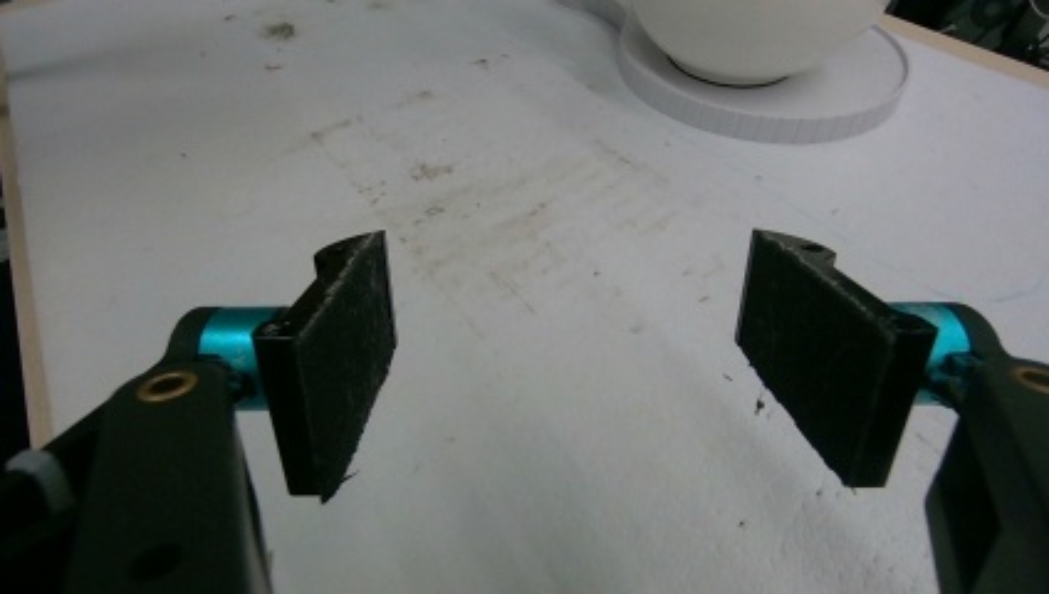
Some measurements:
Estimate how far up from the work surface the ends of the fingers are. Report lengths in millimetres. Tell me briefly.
I'd estimate 76 mm.
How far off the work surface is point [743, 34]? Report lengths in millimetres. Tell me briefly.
Its height is 49 mm.
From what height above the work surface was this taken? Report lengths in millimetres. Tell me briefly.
The camera is at 165 mm.
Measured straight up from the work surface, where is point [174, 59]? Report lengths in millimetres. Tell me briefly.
It's 0 mm up.
